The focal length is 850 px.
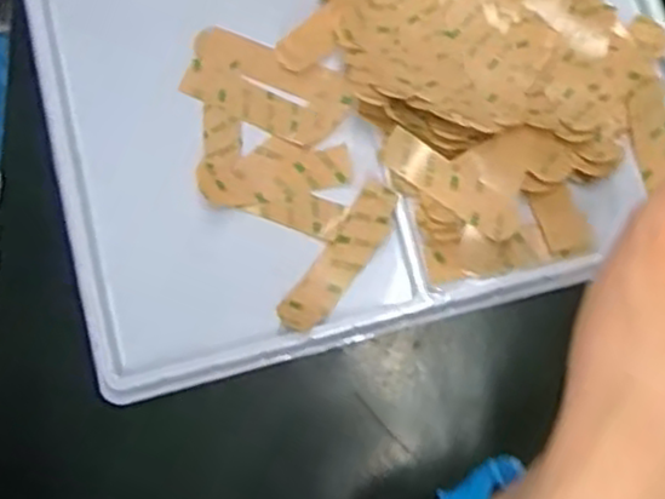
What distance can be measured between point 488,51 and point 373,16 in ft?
0.204

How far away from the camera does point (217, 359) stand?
42.1 cm

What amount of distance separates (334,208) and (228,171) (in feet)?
0.189

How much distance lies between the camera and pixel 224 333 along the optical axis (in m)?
0.424

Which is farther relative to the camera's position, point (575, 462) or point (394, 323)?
point (394, 323)

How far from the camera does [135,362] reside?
420mm

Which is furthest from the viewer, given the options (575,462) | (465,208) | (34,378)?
(34,378)

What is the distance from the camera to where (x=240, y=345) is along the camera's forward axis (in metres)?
0.420

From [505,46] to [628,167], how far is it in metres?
0.088

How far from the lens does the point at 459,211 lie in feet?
1.369

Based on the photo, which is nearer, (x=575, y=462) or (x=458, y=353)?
(x=575, y=462)

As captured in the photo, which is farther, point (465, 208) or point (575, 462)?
point (465, 208)

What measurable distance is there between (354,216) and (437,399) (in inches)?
3.96

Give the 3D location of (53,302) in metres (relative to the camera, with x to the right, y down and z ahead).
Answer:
(-0.149, 0.028, 0.467)

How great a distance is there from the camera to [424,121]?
42.0cm

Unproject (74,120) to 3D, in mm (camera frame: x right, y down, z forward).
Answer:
(-137, -69, 459)

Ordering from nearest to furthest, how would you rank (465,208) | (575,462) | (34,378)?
(575,462), (465,208), (34,378)

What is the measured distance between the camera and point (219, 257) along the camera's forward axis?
439 millimetres

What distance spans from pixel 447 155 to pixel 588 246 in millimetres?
84

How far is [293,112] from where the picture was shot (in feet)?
1.462

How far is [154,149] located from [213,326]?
104 mm

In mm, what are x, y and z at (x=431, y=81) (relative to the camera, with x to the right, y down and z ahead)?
(50, -84, 418)

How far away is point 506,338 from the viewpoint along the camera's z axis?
425 millimetres
